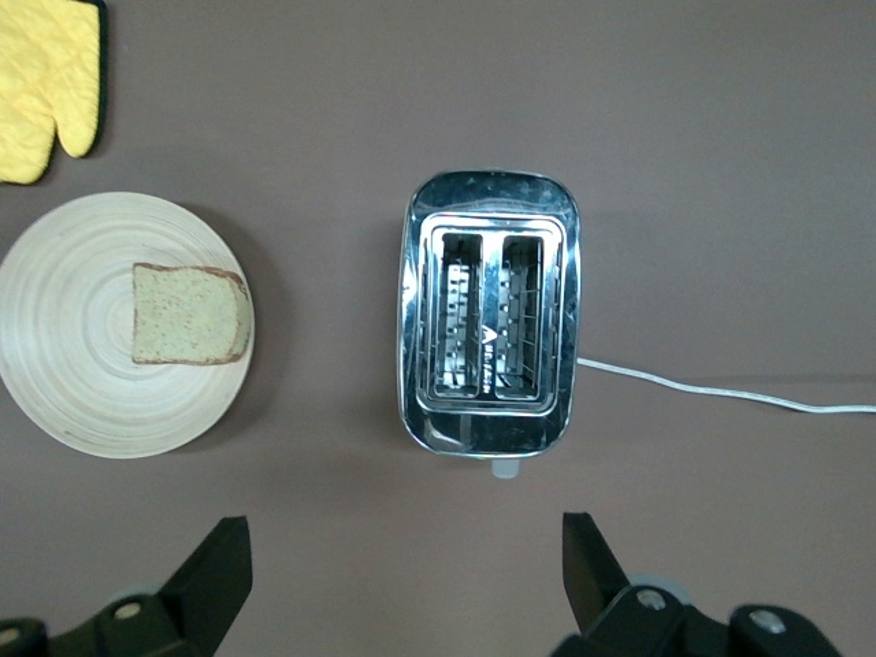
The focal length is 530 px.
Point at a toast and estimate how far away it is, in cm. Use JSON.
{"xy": [192, 315], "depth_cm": 58.6}
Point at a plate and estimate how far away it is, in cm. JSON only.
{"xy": [75, 397], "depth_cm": 61.4}
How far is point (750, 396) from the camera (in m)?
0.633
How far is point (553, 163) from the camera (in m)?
0.623
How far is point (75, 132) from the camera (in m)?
0.607
